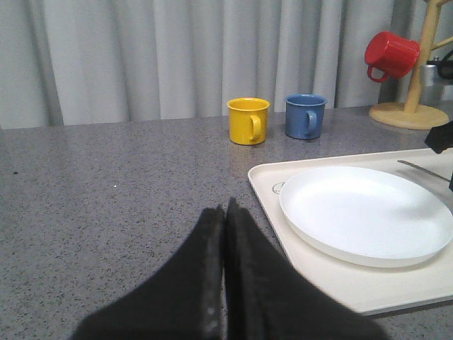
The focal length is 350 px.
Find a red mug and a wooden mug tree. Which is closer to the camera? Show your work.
Red mug: pixel (391, 53), depth ~ 65.6 cm
Wooden mug tree: pixel (409, 115), depth ~ 73.4 cm
Compare the depths: 65.6 < 73.4
Answer: red mug
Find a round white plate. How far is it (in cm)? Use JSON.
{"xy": [364, 216], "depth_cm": 41.8}
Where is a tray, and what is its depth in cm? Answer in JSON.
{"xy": [370, 290], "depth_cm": 31.4}
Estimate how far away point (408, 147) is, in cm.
61.1
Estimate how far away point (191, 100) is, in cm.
77.0
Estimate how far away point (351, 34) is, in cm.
78.3
